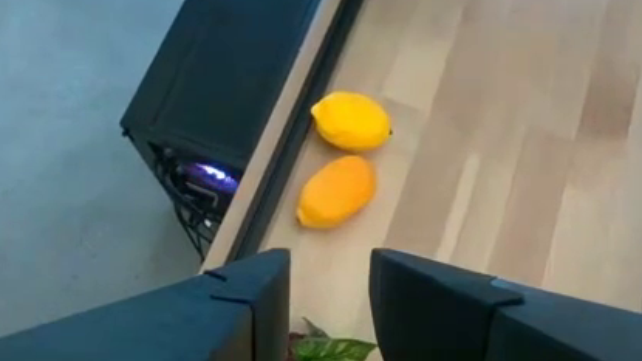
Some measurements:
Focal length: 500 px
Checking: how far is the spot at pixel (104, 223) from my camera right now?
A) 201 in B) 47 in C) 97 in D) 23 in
B)

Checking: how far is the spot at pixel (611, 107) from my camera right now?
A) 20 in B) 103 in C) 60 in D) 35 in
A)

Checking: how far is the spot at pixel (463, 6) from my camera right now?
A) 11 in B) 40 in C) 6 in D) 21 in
D)

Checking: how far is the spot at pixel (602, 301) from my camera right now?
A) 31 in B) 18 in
B)

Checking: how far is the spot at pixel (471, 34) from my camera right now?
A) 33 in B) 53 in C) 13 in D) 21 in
D)

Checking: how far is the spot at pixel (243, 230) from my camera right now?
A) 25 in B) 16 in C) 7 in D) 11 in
B)

